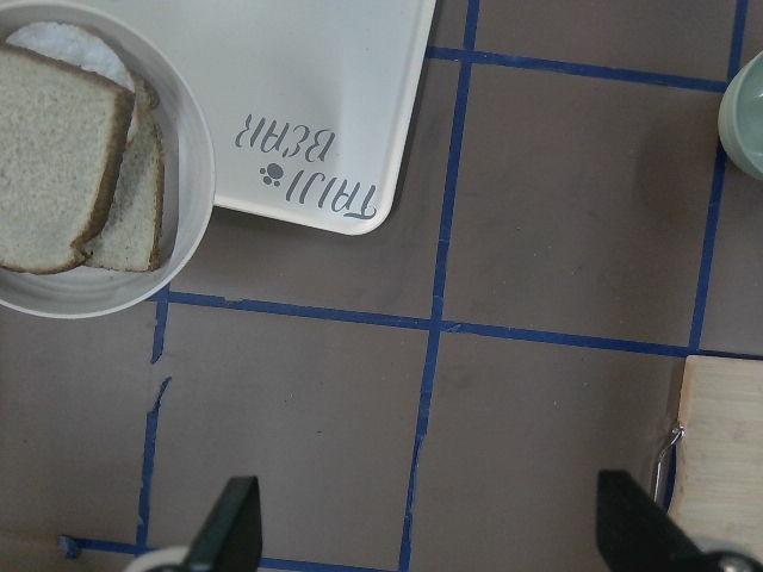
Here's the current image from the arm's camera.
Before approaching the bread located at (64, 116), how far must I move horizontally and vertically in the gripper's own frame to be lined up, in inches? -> Aligning the claw with the bread located at (64, 116) in gripper coordinates takes 7.5 inches to the left and 5.3 inches up.
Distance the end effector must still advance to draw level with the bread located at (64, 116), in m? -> Around 0.163 metres to go.
